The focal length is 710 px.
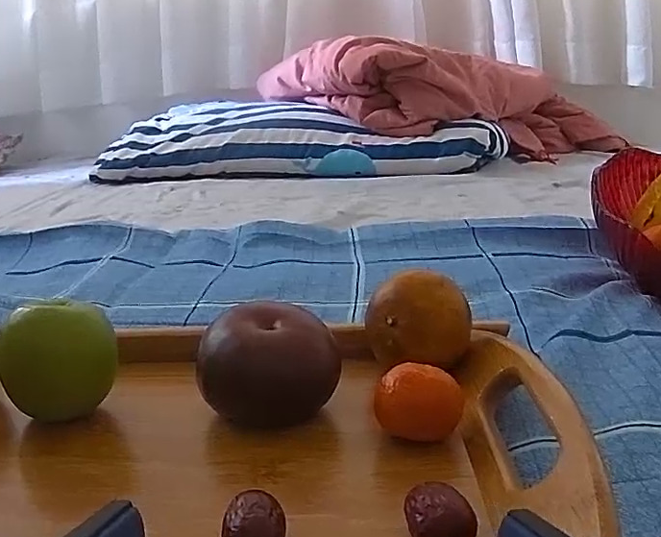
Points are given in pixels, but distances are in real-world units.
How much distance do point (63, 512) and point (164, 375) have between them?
0.415 feet

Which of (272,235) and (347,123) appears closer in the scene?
(272,235)

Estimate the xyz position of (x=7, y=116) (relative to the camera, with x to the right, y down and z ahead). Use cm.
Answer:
(-83.7, -41.1, 171.5)

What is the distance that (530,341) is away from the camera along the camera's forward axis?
1.347ft

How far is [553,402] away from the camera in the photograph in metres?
0.257

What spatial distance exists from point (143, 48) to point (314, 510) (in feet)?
5.341

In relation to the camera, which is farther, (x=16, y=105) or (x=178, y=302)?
(x=16, y=105)

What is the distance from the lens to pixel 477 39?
1659 mm

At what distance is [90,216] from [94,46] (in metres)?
0.949

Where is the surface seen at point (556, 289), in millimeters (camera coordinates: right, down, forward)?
(164, 13, 503)

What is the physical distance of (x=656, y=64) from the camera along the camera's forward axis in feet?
5.297

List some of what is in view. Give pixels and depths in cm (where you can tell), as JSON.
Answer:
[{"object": "dark purple fruit", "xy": [267, 364], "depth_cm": 29.9}, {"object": "wooden tray", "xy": [159, 460], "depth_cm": 28.1}, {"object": "red glass bowl", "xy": [621, 201]}]

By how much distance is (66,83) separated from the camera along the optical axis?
1.703m

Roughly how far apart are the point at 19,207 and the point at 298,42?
862 mm

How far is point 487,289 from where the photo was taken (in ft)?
1.661

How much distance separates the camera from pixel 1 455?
28.5 centimetres

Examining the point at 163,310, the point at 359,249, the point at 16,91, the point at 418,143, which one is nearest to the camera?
the point at 163,310

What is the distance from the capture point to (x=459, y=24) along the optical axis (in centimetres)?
165.6
